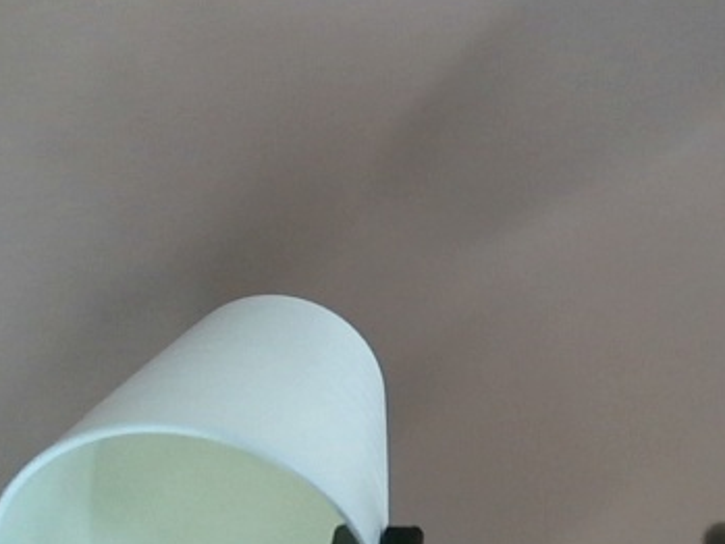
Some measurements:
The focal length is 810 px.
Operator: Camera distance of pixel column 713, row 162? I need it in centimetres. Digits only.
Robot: 29.3
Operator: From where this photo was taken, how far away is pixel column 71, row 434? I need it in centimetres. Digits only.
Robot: 14.9
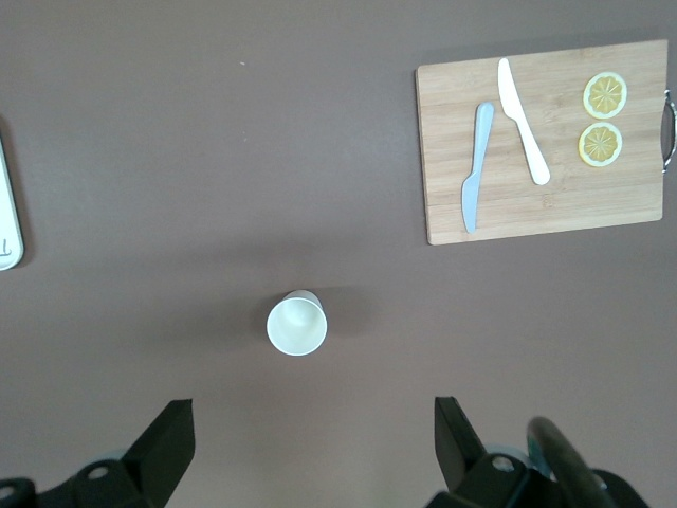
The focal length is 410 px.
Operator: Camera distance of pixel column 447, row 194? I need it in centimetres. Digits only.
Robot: 56.4
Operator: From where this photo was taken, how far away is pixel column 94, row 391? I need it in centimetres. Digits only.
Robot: 61.5
